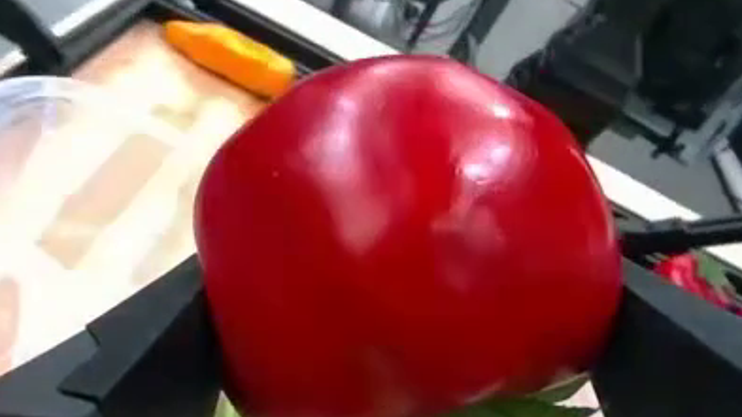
Operator: the red tomato located at [408, 236], width
Tell me briefly.
Robot: Something like 5.6 cm.
Operator: camera to the red tomato located at [408, 236] distance pls
Tell me briefly.
Robot: The red tomato located at [408, 236] sits about 7.6 cm away.
